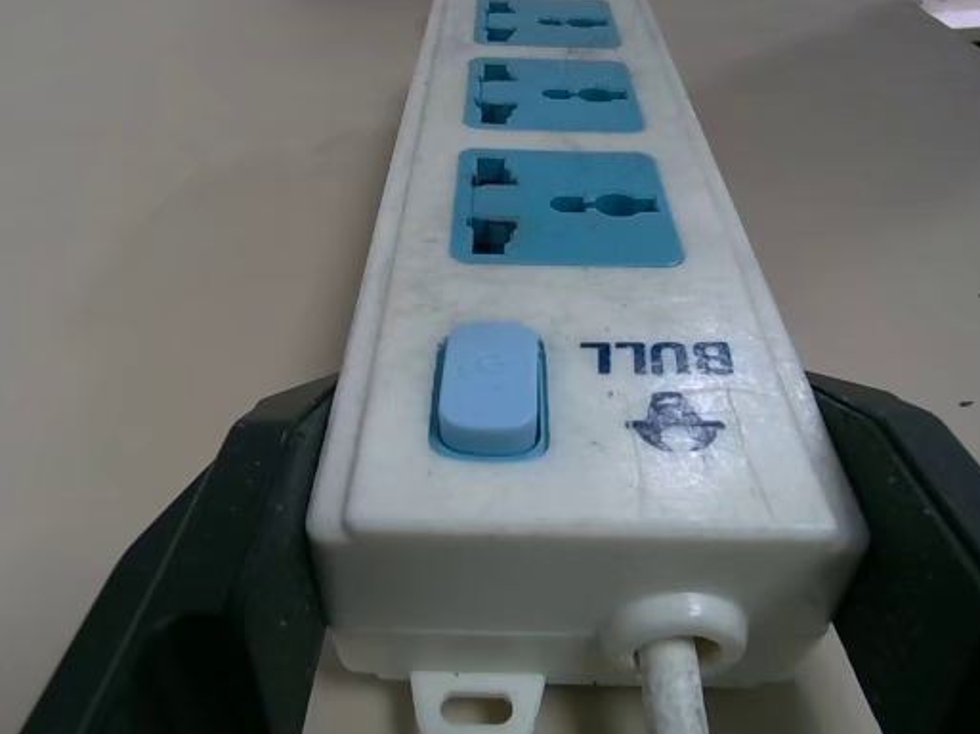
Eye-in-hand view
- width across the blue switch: 11 millimetres
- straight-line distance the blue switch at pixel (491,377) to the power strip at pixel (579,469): 14 millimetres
